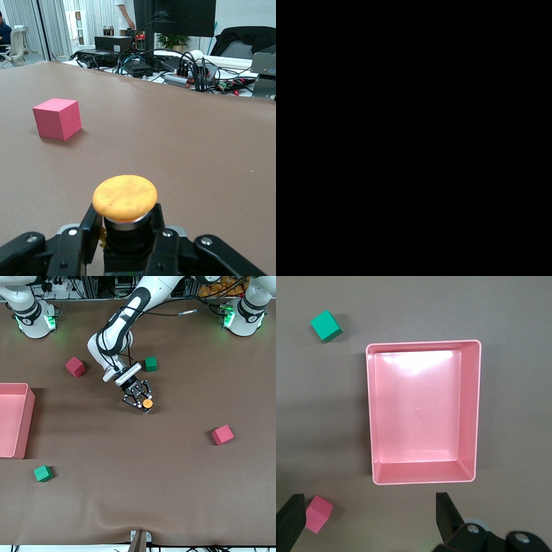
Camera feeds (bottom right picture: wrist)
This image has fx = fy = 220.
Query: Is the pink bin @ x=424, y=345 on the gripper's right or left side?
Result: right
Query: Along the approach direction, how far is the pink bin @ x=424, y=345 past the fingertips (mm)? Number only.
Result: 332
